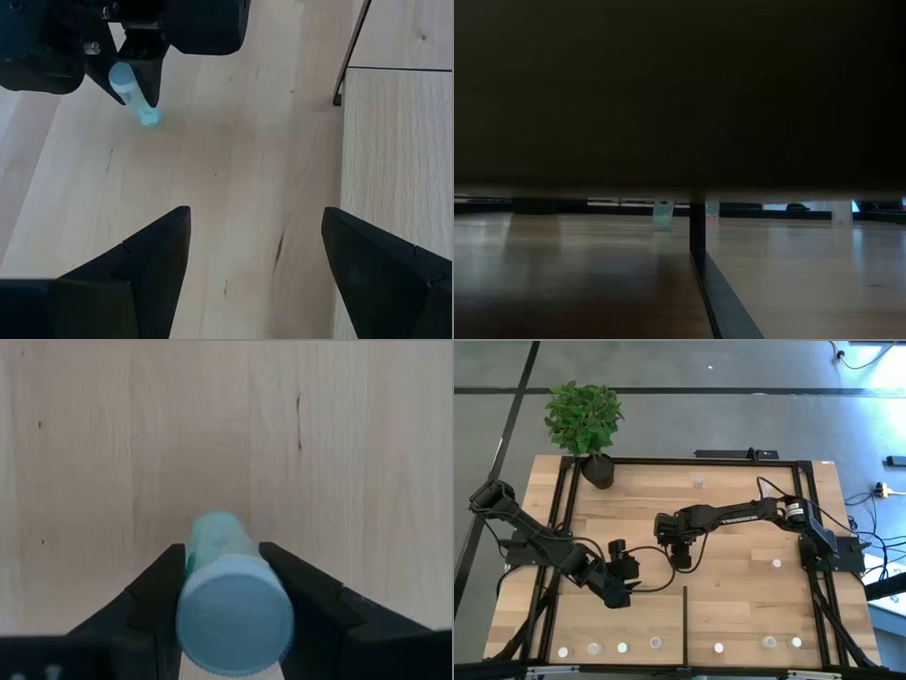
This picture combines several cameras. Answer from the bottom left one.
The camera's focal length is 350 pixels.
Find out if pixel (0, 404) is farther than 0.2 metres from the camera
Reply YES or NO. NO
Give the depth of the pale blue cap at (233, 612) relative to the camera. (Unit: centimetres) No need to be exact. Somewhere near 7 centimetres.
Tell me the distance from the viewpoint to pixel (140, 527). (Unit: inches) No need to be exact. It's about 5 inches away.
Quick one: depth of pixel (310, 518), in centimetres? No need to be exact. Close to 15 centimetres.
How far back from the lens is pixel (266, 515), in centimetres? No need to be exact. Looks like 14 centimetres.
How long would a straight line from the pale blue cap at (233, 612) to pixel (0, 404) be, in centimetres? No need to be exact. It comes to 12 centimetres.
